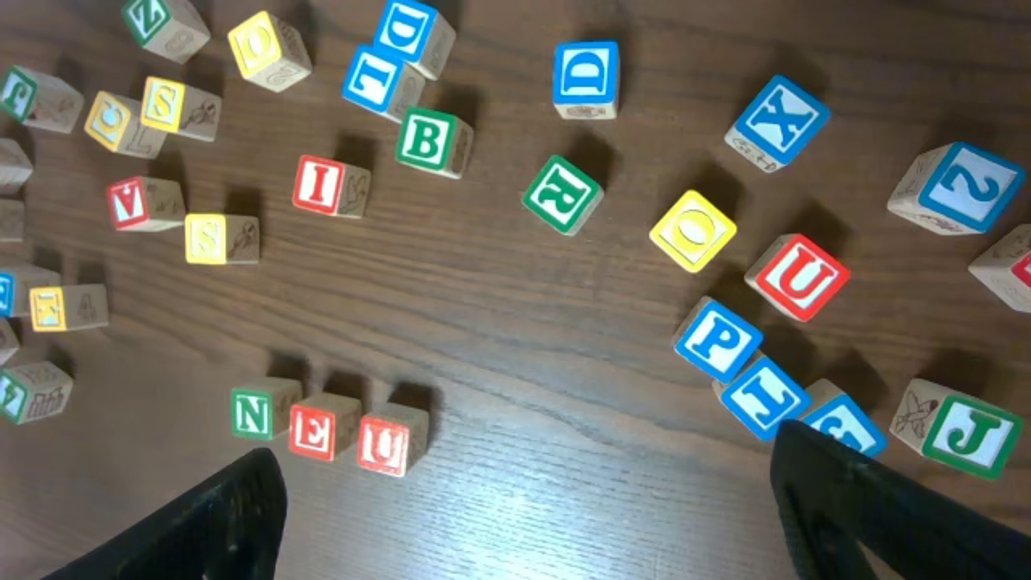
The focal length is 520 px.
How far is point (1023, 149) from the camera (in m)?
0.237
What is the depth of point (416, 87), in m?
0.300
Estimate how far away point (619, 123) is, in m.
0.281
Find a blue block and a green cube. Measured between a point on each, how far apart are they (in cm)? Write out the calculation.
Blue block: at (764, 397), depth ≈ 24.3 cm
Green cube: at (564, 195), depth ≈ 26.1 cm
Difference across the image ≈ 13.3 cm
Depth difference = 26.1 - 24.3 = 1.8 cm
Straight-line distance = √(difference across the image² + depth difference²) = √(13.3² + 1.8²) = 13.4 cm
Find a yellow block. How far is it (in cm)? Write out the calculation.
Position in the image: (693, 232)
Edges: (670, 257), (715, 208)
Span in pixels = √((715 - 670)² + (257 - 208)²) = 67 px
Real span ≈ 3.0 cm
Distance from the camera = focal length · real span / span in pixels = 520 · 3.0 / 67 = 23.3 cm
